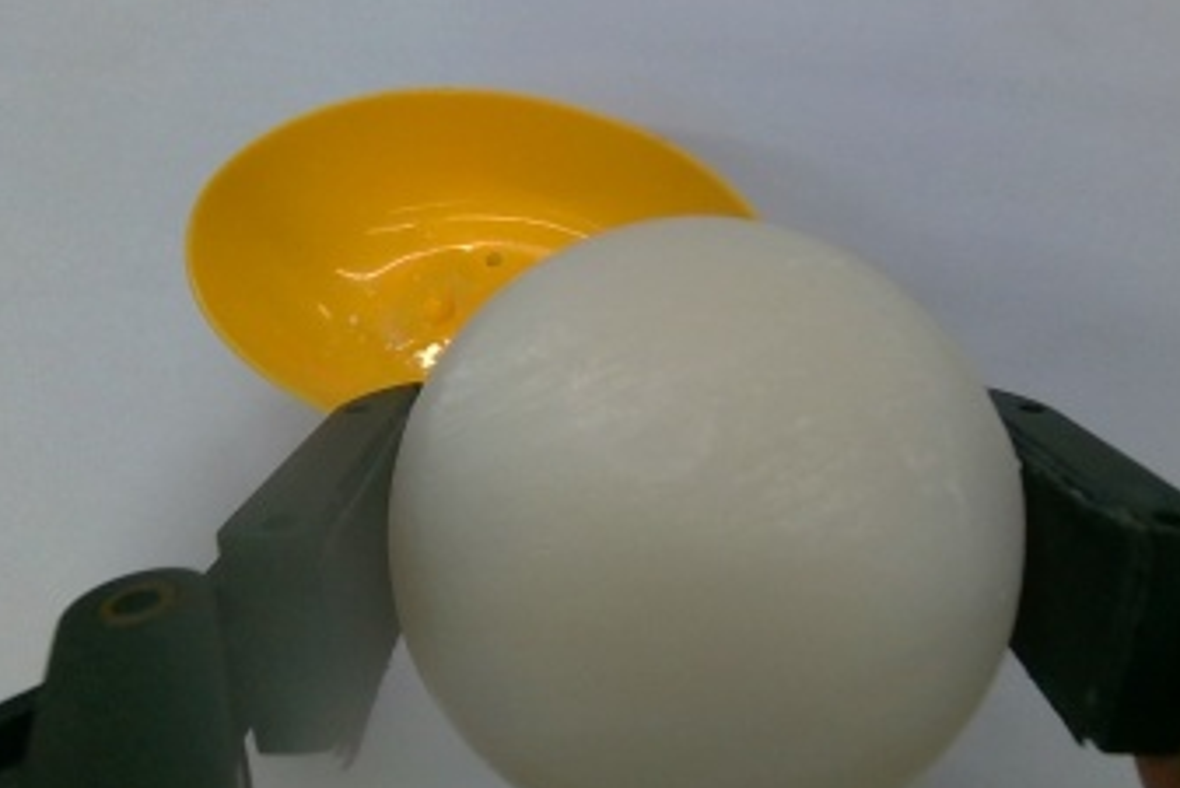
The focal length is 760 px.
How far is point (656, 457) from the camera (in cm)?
6.9
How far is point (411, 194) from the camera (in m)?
0.178
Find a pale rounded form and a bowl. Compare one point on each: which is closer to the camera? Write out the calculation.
Pale rounded form: at (709, 488), depth ≈ 6.8 cm
Bowl: at (390, 204), depth ≈ 17.9 cm
Compare the depths: 6.8 < 17.9
Closer: pale rounded form
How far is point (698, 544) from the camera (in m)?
0.068
